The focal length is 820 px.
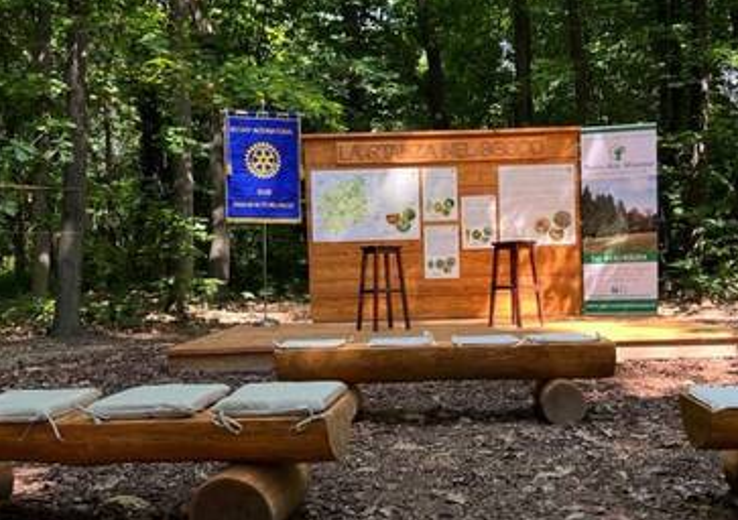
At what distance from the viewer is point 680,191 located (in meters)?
14.1

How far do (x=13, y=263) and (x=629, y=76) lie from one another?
18.1m

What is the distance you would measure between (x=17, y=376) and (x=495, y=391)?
414cm

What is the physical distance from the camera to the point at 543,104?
19.1 metres

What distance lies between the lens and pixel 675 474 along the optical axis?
4.21m

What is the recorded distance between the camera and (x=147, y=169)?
21.4 metres

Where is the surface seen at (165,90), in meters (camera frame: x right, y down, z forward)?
(-2.69, -2.25, 11.22)

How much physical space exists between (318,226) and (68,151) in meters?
3.30

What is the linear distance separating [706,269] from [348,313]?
743 centimetres

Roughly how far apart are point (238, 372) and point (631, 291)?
4390mm

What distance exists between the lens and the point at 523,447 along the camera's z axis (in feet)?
15.9

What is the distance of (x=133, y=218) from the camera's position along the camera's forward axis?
535 inches

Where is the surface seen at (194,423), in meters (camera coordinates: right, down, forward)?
(-0.70, 0.66, 3.34)

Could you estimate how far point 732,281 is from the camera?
41.6 feet

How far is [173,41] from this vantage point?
10.4 m

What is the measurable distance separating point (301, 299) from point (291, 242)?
10.7ft

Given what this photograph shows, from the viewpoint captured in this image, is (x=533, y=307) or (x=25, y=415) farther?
(x=533, y=307)

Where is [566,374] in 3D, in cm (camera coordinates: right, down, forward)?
(129, 75, 526)

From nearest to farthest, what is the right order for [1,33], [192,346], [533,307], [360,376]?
1. [360,376]
2. [192,346]
3. [533,307]
4. [1,33]

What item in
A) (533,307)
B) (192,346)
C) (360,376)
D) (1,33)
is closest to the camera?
(360,376)

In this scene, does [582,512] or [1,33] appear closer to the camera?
[582,512]

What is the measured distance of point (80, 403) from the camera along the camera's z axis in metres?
3.61

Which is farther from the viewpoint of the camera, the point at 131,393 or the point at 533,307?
the point at 533,307
